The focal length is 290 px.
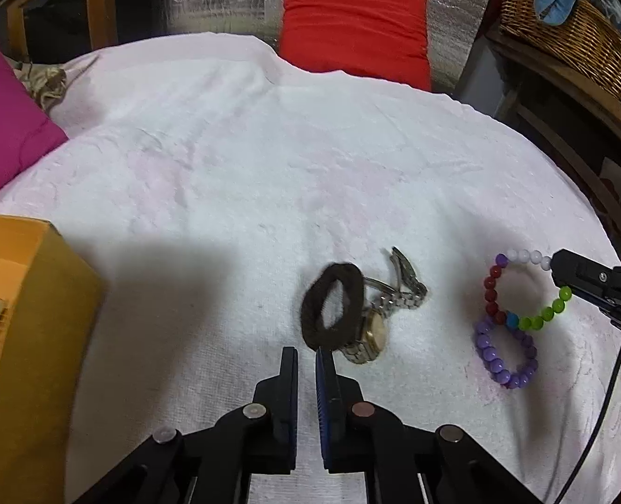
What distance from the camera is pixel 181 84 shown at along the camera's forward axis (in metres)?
0.360

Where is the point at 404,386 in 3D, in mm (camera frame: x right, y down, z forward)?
(52, 72, 138)

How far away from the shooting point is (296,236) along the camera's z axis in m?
0.194

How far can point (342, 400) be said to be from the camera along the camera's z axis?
81mm

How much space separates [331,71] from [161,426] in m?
0.696

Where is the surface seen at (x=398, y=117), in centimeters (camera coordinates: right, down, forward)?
(12.4, -19.2, 36.3)

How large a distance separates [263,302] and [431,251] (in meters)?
0.127

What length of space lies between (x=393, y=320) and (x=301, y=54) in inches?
25.56

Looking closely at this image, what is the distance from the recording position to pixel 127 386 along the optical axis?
0.383 feet

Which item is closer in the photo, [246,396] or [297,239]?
[246,396]

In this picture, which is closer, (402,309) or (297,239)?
(402,309)

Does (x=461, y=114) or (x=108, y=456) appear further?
(x=461, y=114)

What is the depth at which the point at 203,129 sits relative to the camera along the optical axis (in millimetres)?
281

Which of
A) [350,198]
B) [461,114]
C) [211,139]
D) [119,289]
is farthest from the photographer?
[461,114]

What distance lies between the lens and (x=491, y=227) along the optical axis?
0.230 m

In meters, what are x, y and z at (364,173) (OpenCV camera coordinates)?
(0.047, -0.069, 0.244)

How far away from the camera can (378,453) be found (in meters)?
0.056

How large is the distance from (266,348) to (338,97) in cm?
38.4

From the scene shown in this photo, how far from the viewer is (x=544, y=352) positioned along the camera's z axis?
15.6 cm

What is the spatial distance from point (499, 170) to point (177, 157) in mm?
389

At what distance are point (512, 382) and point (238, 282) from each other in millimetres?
186

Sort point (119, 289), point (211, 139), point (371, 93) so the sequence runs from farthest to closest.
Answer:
point (371, 93) > point (211, 139) > point (119, 289)

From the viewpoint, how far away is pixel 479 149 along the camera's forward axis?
1.155ft
